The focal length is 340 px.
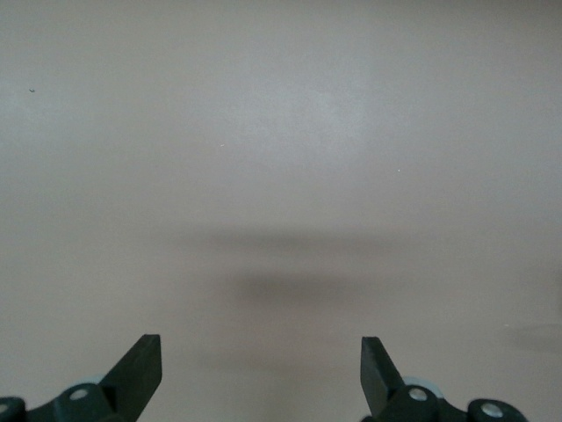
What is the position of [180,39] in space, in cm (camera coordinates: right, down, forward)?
(-15.5, -26.4, 50.8)

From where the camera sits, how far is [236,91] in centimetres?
51.5

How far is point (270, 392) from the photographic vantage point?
58.4cm

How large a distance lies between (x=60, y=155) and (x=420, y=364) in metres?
0.681

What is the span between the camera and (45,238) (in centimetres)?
56.6

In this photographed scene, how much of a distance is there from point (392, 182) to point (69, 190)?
517mm

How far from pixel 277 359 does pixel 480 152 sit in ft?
1.516

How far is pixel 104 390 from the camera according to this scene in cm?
11.2

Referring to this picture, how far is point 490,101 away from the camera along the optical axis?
0.498 metres

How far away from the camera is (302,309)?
0.560 meters

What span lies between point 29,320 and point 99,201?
10.00 inches

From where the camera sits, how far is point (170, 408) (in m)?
0.598

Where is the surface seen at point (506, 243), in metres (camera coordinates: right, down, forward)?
(0.347, 0.044, 0.526)

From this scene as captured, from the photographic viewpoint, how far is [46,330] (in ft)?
1.937

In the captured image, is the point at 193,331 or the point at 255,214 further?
the point at 193,331

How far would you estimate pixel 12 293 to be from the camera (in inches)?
22.99

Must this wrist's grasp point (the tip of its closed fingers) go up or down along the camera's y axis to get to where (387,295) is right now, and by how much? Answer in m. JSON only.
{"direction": "down", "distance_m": 0.068}

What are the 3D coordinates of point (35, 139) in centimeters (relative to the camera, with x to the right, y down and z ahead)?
(-39.9, -12.1, 54.2)

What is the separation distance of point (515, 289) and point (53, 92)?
793 millimetres

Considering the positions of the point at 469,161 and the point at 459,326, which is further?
the point at 459,326

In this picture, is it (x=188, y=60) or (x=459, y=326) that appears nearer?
(x=188, y=60)

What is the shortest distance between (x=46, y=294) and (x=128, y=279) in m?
0.151

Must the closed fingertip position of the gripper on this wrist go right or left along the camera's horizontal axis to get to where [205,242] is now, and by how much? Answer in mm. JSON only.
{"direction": "left", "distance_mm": 116}

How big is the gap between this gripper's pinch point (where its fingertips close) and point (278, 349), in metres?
0.440

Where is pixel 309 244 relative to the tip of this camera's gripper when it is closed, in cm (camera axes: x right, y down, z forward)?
(5.1, -1.4, 37.9)
